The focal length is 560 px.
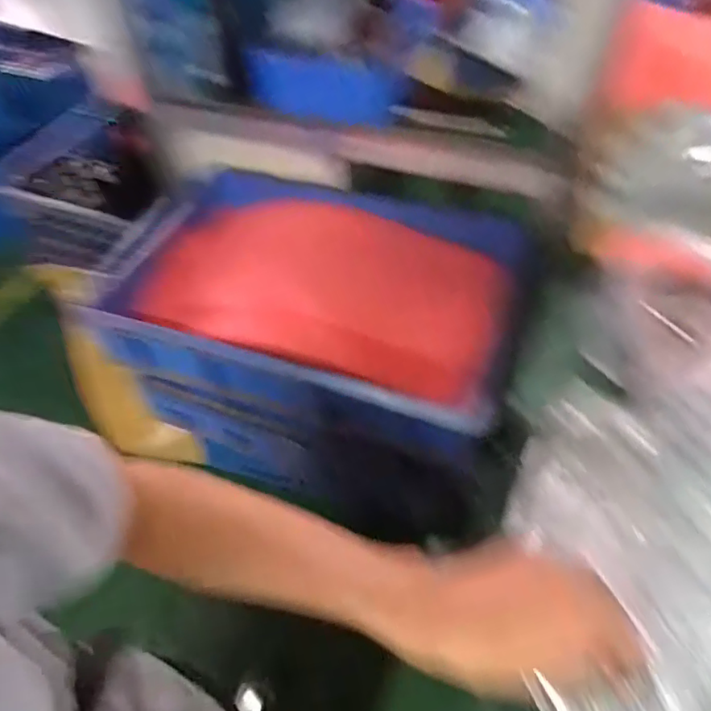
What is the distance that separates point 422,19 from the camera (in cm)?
88.0

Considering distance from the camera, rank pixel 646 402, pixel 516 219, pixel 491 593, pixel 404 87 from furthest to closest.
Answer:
pixel 404 87
pixel 516 219
pixel 646 402
pixel 491 593

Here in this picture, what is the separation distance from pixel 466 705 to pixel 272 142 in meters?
0.840

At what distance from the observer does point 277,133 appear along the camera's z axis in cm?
91.6

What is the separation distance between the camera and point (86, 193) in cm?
112.7

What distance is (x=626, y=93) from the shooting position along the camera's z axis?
2.520 ft

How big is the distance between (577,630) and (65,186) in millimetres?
1172

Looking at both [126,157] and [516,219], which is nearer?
[516,219]

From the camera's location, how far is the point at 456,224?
0.913 metres

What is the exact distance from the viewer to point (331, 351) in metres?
0.883

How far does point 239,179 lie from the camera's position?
104.3cm

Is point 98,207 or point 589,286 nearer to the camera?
point 589,286

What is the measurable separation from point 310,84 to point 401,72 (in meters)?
0.218

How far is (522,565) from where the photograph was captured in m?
0.346

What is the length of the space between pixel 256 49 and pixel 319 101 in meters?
0.183

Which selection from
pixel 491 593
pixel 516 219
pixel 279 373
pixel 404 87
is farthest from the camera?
pixel 404 87

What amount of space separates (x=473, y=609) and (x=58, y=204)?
110.8 cm

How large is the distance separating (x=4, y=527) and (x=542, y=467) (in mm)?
376

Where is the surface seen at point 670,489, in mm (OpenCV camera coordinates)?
(246, 105, 438)

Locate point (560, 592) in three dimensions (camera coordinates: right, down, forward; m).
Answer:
(0.124, 0.143, 0.336)

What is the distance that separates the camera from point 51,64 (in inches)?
70.14

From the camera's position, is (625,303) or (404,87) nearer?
(625,303)

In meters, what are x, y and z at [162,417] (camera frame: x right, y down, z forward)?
(-0.354, 0.114, 1.015)
